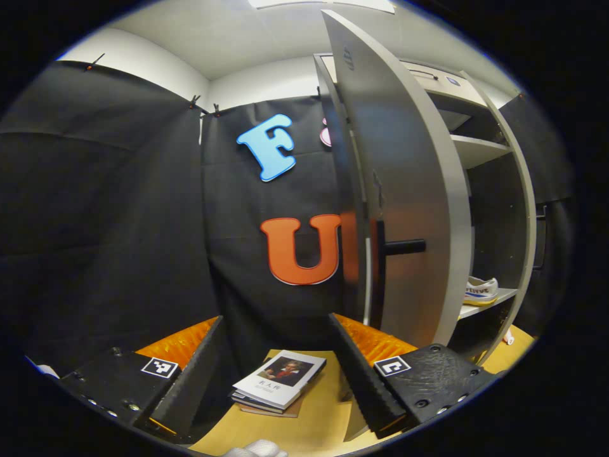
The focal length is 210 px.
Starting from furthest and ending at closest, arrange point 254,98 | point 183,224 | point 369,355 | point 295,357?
point 254,98, point 183,224, point 295,357, point 369,355

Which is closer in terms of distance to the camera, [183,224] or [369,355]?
[369,355]

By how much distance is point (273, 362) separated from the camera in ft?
1.518

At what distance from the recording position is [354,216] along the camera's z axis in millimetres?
309

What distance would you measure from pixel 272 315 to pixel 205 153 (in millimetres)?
850

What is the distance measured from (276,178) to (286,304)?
0.574m

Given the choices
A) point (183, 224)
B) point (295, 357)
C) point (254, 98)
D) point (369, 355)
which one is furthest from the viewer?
point (254, 98)

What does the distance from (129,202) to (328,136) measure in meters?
0.805

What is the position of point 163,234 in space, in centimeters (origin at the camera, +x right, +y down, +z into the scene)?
(-47.2, 2.2, 56.3)

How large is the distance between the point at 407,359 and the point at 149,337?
2.362 ft

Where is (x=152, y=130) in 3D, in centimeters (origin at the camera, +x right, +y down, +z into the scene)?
(-55.1, -42.8, 51.3)

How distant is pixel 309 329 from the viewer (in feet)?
2.463

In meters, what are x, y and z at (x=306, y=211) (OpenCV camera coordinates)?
(0.009, -0.073, 0.777)

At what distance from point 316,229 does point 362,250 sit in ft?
1.562

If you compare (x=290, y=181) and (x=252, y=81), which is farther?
(x=252, y=81)

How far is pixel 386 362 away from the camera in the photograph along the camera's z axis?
0.068 metres

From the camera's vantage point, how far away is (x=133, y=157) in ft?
1.498

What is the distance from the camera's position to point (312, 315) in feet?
2.455

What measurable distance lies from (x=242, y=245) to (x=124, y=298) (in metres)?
0.498

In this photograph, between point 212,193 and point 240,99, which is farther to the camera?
point 240,99

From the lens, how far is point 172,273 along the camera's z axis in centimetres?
56.9

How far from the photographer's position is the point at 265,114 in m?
0.791

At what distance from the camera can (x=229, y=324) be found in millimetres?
759
